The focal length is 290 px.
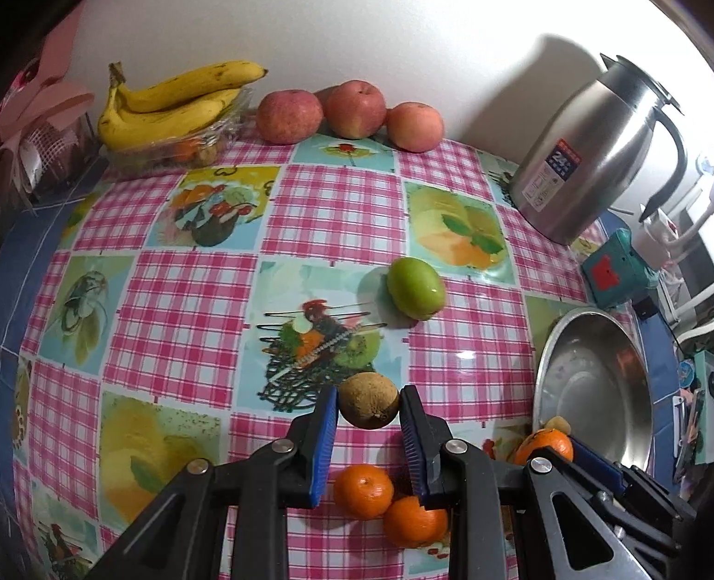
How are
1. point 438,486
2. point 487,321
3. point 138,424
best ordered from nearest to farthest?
point 438,486, point 138,424, point 487,321

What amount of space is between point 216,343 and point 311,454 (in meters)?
0.146

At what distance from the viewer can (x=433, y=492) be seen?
57 millimetres

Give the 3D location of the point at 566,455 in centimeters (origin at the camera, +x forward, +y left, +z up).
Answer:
(10.5, -11.6, -8.9)

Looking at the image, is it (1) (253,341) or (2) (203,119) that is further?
(2) (203,119)

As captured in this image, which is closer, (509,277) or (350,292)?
(350,292)

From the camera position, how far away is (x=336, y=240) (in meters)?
0.240

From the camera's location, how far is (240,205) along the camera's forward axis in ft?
0.804

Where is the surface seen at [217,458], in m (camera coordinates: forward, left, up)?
(0.148, 0.095, -0.109)

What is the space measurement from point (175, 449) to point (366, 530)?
0.468 ft

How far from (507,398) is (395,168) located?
263 millimetres

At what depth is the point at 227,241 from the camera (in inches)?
8.87

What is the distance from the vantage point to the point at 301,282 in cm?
21.9

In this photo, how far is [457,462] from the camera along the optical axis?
0.065 meters

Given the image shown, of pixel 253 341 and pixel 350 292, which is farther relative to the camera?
pixel 350 292

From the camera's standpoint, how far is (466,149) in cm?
36.2

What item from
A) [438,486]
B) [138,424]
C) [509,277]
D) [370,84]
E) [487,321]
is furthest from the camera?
[370,84]

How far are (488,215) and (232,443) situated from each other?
32.9cm

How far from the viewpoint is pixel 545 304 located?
248mm

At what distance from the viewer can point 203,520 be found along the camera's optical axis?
0.043 m

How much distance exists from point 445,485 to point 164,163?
376 millimetres

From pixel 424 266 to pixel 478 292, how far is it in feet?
0.242

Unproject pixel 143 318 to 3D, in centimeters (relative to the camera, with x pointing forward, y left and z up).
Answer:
(18.3, 17.5, -1.8)
